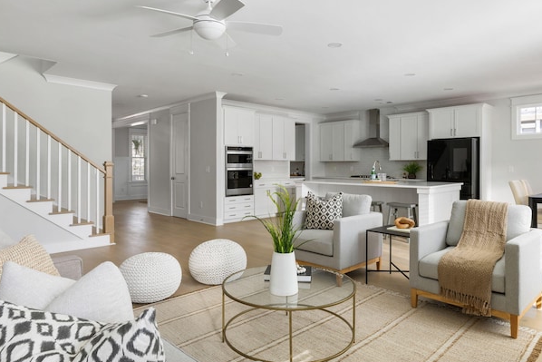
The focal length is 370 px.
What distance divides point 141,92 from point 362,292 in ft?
17.9

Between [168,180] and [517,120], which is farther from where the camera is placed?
[168,180]

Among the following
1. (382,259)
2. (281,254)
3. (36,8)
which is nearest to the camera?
(281,254)

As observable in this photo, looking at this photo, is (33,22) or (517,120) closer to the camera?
(33,22)

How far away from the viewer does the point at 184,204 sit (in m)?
8.04

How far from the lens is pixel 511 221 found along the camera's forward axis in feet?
9.68

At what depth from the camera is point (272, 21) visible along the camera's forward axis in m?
3.47

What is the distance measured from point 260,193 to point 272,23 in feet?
16.0

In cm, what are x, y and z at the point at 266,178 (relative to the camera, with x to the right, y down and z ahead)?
(-11, -6, 843)

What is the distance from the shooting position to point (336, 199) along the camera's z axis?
13.2 feet

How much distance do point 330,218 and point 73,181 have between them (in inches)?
173

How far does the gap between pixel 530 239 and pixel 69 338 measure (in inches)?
114

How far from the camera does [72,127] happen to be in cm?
592

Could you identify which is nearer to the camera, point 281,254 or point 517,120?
point 281,254

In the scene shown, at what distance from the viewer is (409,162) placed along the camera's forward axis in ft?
27.1

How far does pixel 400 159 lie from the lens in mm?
8096

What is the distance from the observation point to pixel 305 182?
6.80 meters

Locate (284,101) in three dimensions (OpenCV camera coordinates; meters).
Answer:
(0.28, -1.69, 7.73)

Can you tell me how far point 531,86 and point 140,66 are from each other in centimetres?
641

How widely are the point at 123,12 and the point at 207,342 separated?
289cm

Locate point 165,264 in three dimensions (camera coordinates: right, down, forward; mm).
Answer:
(-914, 722, 3202)

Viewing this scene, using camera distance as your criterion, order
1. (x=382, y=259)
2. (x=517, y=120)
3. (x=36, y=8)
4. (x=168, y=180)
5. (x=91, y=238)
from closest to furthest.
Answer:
(x=36, y=8) < (x=382, y=259) < (x=91, y=238) < (x=517, y=120) < (x=168, y=180)

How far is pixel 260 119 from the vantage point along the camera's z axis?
8.05 m
